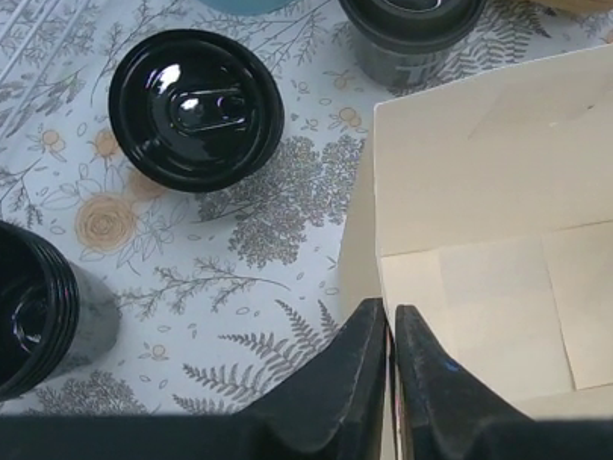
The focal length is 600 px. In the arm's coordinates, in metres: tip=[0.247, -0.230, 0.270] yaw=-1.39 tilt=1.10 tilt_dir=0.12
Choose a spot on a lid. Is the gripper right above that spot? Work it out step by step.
Lid: pixel (192, 100)
Spot straight below the gripper: (352, 351)
Offset right in the picture ≈ -0.096 m
Offset up in the picture ≈ 0.136 m
Picture right, in the arm's axes = (cos(yaw), sin(yaw)) = (cos(-1.39), sin(-1.39)) = (0.180, -0.984)
Picture up, in the arm's axes = (-sin(yaw), cos(yaw)) = (0.984, 0.180)
Move = offset right × picture right + offset up × picture up = -0.096 × (0.180, -0.984) + 0.136 × (0.984, 0.180) = (0.117, 0.119) m
New position = tip + move = (0.247, -0.230) + (0.117, 0.119) = (0.364, -0.111) m
Length of the move = √(0.117² + 0.119²) = 0.167 m
Lined up (within 0.02 m)? 0.167 ≥ 0.02, so no
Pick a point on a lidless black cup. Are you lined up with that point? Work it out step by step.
Lidless black cup: pixel (15, 317)
Spot straight below the gripper: (352, 351)
Offset right in the picture ≈ -0.201 m
Offset up in the picture ≈ 0.017 m
Picture right, in the arm's axes = (cos(yaw), sin(yaw)) = (cos(-1.39), sin(-1.39)) = (0.180, -0.984)
Picture up, in the arm's axes = (-sin(yaw), cos(yaw)) = (0.984, 0.180)
Move = offset right × picture right + offset up × picture up = -0.201 × (0.180, -0.984) + 0.017 × (0.984, 0.180) = (-0.019, 0.201) m
New position = tip + move = (0.247, -0.230) + (-0.019, 0.201) = (0.228, -0.029) m
Length of the move = √((-0.019)² + 0.201²) = 0.202 m
Lined up (within 0.02 m)? 0.202 ≥ 0.02, so no
